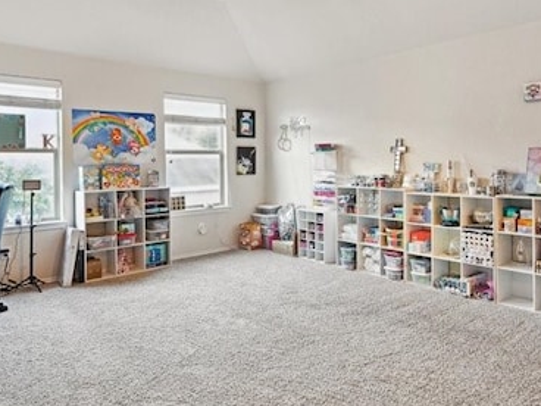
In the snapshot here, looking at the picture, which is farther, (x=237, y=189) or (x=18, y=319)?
(x=237, y=189)

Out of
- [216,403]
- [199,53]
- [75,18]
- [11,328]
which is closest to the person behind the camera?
[216,403]

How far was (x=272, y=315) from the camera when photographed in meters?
4.14

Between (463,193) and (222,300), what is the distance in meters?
2.68

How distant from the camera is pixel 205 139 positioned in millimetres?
6901

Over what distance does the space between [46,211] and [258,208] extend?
9.48ft

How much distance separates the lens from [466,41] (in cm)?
458

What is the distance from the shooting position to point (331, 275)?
17.7ft

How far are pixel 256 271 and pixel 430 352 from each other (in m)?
2.84

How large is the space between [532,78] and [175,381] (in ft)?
13.1

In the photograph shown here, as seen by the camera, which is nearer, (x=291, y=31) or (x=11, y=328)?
(x=11, y=328)

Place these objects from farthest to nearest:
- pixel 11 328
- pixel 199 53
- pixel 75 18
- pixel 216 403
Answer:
pixel 199 53 → pixel 75 18 → pixel 11 328 → pixel 216 403

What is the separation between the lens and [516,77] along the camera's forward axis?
421 cm

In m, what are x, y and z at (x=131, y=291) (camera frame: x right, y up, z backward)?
(-1.42, -0.91, -5.08)

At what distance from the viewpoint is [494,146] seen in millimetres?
4439

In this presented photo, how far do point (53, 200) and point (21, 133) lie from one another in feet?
2.75

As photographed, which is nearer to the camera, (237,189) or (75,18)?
(75,18)

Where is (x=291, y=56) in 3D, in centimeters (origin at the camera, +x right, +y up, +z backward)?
(31, 201, -619)

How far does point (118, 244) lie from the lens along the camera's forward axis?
579cm

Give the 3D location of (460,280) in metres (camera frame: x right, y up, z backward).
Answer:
(1.96, -0.79, -4.54)

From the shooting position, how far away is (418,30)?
4.73m

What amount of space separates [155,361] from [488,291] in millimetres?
3113

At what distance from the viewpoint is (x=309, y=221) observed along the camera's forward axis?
20.8ft
